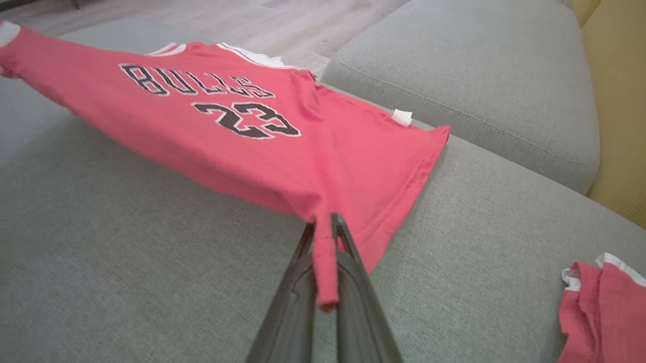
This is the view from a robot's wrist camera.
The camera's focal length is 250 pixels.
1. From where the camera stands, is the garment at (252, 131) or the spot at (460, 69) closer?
the garment at (252, 131)
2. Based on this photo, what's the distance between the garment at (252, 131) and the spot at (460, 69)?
44.4 centimetres
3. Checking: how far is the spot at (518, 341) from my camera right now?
18.5 centimetres
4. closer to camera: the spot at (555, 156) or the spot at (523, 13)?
the spot at (555, 156)
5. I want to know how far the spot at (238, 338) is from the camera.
17.3 centimetres
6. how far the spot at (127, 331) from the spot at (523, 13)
113.1 centimetres
